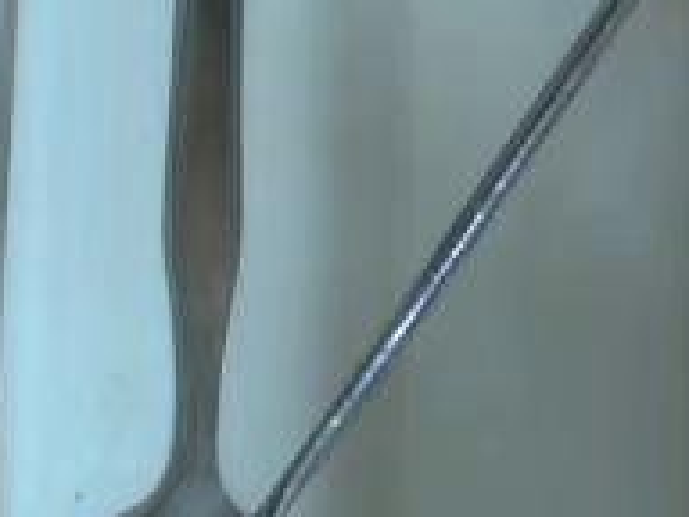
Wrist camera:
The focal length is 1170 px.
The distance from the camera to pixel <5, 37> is 6.0 inches.
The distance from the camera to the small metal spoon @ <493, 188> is 6.9 inches.
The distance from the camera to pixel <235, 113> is 6.5 inches.
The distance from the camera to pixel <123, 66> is 6.3 inches.
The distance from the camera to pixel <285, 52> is 6.6 inches.
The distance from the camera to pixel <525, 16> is 7.1 inches.
